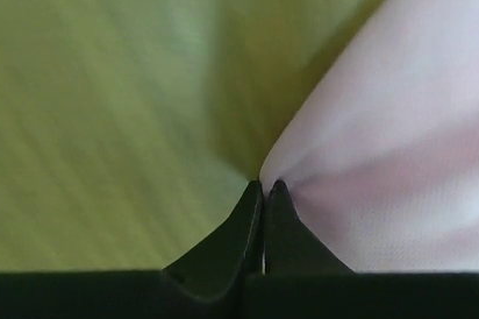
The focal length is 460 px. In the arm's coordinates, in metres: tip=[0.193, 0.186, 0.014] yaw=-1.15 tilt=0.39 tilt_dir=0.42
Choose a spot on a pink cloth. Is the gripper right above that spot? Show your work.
Pink cloth: pixel (477, 134)
Where the gripper would land: (267, 192)
Offset right in the image ≈ 0.063 m
Offset up in the image ≈ 0.023 m
Image right, in the arm's axes = (cos(yaw), sin(yaw)) = (cos(-1.15), sin(-1.15)) = (0.408, -0.913)
Image up, in the arm's axes = (-sin(yaw), cos(yaw)) = (0.913, 0.408)
Move = offset right × image right + offset up × image up = 0.063 × (0.408, -0.913) + 0.023 × (0.913, 0.408) = (0.047, -0.048) m
Target = tip + move = (0.193, 0.186) + (0.047, -0.048) = (0.240, 0.138) m
Distance to move = √(0.047² + (-0.048)²) = 0.067 m
Lined up (within 0.02 m)? 0.067 ≥ 0.02, so no
